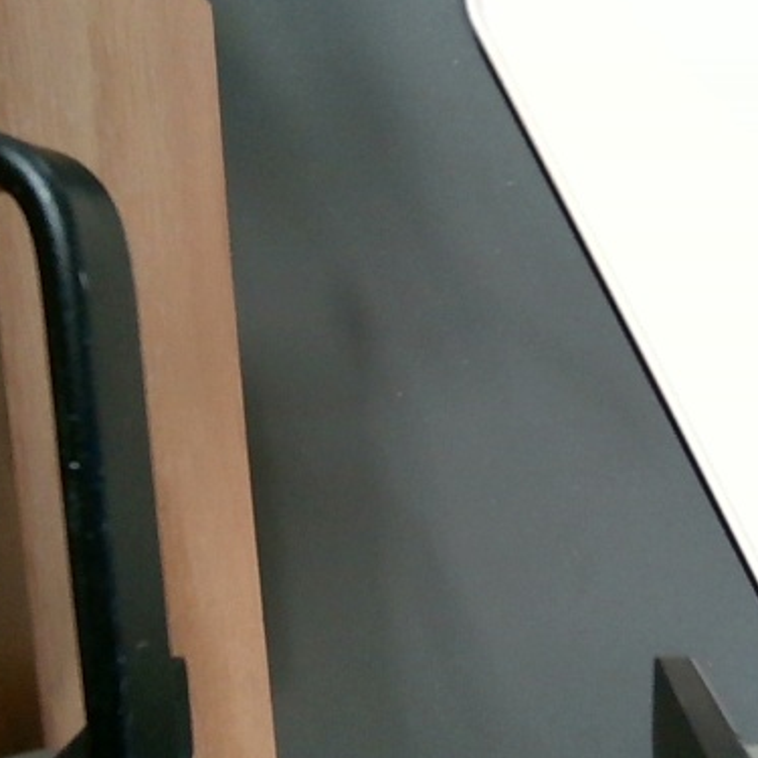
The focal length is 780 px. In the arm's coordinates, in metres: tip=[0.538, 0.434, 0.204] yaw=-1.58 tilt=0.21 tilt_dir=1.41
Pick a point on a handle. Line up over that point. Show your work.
Handle: at (138, 734)
Spot straight below the gripper: (544, 468)
Error right in the image ~ -0.026 m
Error up in the image ~ 0.011 m (measured parallel to the ground, though from here the point appears below the landing spot)
Image right, in the arm's axes = (cos(yaw), sin(yaw)) = (cos(-1.58), sin(-1.58)) = (-0.009, -1.000)
Image up, in the arm's axes = (-sin(yaw), cos(yaw)) = (1.000, -0.009)
Move = error right * image right + error up * image up = -0.026 * (-0.009, -1.000) + 0.011 * (1.000, -0.009) = (0.011, 0.026) m
New position = tip + move = (0.538, 0.434) + (0.011, 0.026) = (0.549, 0.460) m
Length of the move = sqrt(0.011**2 + 0.026**2) = 0.028 m
Lined up before moving (within 0.02 m)? 0.028 >= 0.02, so no
